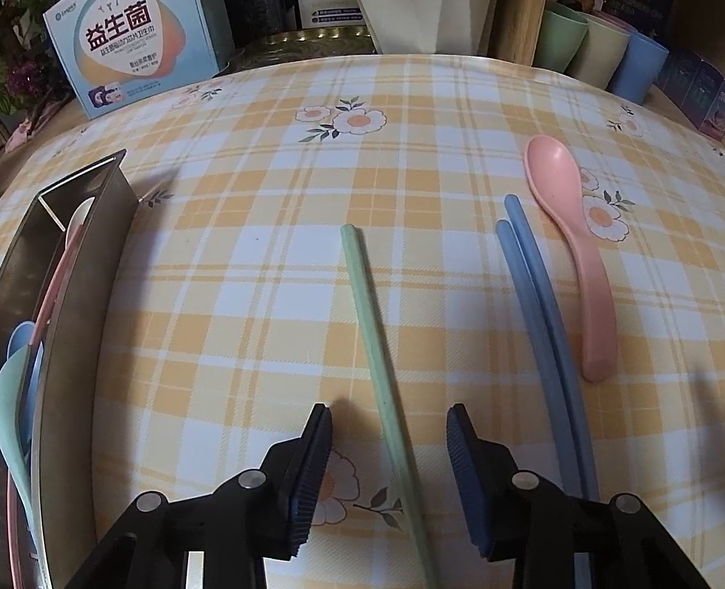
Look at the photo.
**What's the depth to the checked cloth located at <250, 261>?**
That's 17.3cm.

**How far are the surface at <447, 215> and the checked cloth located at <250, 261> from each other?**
approx 10.4cm

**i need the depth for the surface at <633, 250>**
Around 16.6cm.

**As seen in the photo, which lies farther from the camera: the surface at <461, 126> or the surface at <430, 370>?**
I think the surface at <461, 126>.

